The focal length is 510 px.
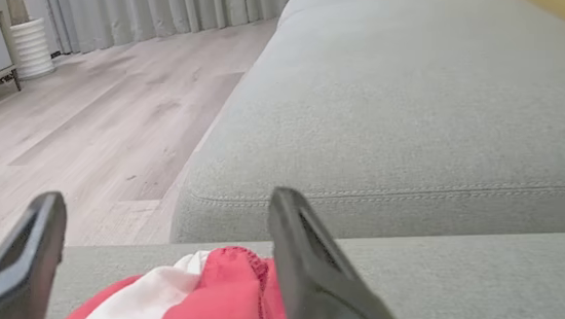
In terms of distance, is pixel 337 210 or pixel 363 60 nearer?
pixel 337 210

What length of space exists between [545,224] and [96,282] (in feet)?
1.246

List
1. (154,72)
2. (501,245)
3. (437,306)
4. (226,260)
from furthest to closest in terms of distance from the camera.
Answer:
1. (154,72)
2. (501,245)
3. (437,306)
4. (226,260)

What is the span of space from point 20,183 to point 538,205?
4.685 feet

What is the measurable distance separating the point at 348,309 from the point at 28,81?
3405mm

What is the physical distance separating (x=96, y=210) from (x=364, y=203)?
3.037ft

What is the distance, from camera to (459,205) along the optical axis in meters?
0.498

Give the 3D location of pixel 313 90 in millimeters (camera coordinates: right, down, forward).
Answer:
(39, -93, 713)

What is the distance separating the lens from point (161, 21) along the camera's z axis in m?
3.569

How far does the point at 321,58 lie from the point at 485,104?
0.329 metres

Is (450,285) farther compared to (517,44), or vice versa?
(517,44)

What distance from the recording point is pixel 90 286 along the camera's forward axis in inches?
13.28

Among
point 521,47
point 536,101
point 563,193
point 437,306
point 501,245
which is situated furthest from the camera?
point 521,47

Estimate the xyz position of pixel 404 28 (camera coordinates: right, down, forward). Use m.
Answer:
(0.203, -0.227, 0.951)

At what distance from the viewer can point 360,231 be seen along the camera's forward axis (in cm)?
51.1

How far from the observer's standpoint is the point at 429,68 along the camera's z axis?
0.712m

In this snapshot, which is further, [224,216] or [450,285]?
[224,216]

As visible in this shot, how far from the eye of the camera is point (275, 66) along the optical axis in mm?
903

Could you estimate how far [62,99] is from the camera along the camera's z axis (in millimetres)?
2397

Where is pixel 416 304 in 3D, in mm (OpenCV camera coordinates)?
(70, 78, 296)

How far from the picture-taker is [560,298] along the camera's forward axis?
0.975ft

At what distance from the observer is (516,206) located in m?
0.491

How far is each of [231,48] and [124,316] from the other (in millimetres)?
2719
